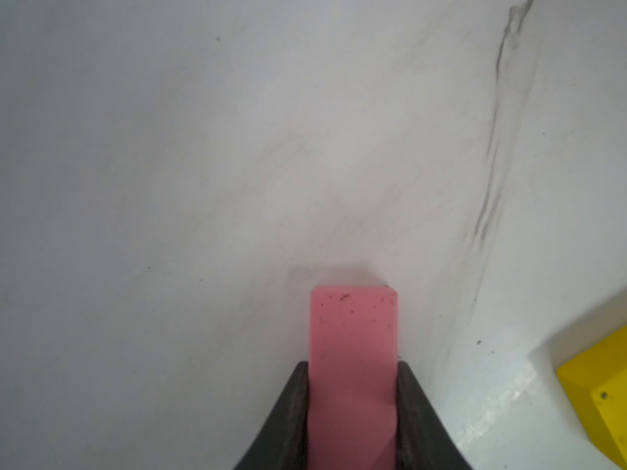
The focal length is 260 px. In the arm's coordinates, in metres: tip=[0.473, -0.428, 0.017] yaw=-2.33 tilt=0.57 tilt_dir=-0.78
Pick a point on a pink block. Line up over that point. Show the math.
Pink block: pixel (352, 420)
Spot straight below the gripper: (353, 378)
Offset right in the picture ≈ -0.001 m
Offset up in the picture ≈ -0.008 m
Picture right, in the arm's axes = (cos(yaw), sin(yaw)) = (cos(-2.33), sin(-2.33)) = (-0.688, -0.725)
Picture up, in the arm's axes = (-sin(yaw), cos(yaw)) = (0.725, -0.688)
Move = offset right × picture right + offset up × picture up = -0.001 × (-0.688, -0.725) + (-0.008) × (0.725, -0.688) = (-0.005, 0.006) m
Target = tip + move = (0.473, -0.428) + (-0.005, 0.006) = (0.468, -0.422) m
Distance to move = √((-0.005)² + 0.006²) = 0.008 m
Lined up before moving (within 0.02 m)? 0.008 < 0.02, so yes
